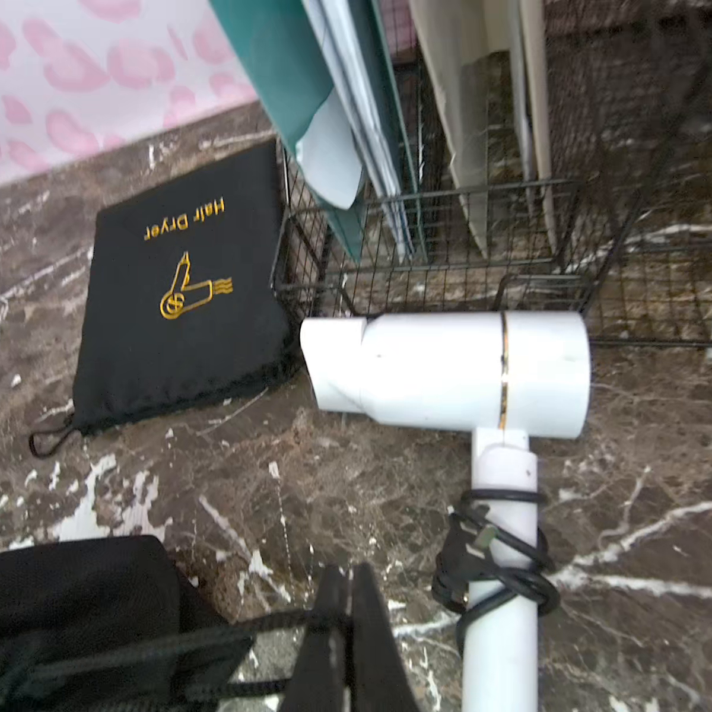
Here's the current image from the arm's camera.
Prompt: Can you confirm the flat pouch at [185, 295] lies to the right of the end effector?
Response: no

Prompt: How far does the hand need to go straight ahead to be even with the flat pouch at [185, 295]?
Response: about 289 millimeters

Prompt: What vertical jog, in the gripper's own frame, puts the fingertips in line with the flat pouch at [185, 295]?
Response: 28 millimeters down

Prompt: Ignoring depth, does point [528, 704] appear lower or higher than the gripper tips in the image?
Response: lower

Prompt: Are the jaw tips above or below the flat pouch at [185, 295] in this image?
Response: below

